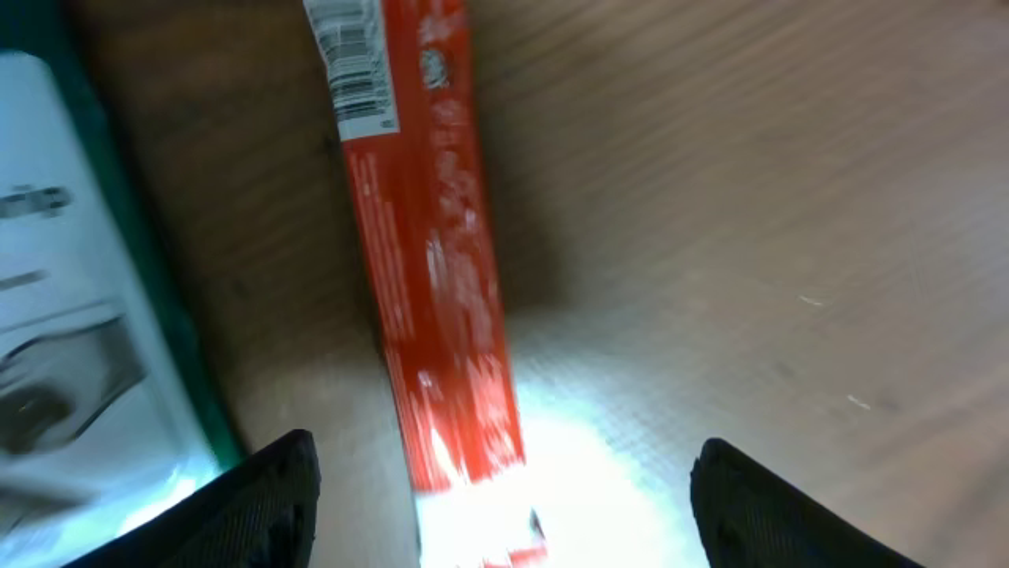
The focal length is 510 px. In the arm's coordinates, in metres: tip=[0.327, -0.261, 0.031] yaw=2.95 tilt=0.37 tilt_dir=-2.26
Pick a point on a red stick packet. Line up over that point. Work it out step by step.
Red stick packet: at (394, 41)
Where the gripper would land: (483, 411)
Gap right in the picture ≈ -0.019 m
Gap up in the picture ≈ 0.082 m
Picture right, in the arm's axes = (cos(yaw), sin(yaw)) = (cos(2.95), sin(2.95)) = (-0.982, 0.190)
Picture up, in the arm's axes = (-sin(yaw), cos(yaw)) = (-0.190, -0.982)
Move = gap right * picture right + gap up * picture up = -0.019 * (-0.982, 0.190) + 0.082 * (-0.190, -0.982) = (0.003, -0.084) m
Target = tip + move = (0.327, -0.261) + (0.003, -0.084) = (0.330, -0.345) m
Distance to move = sqrt(0.003^2 + (-0.084)^2) = 0.084 m
Lined up already (within 0.02 m)? 0.084 >= 0.02, so no
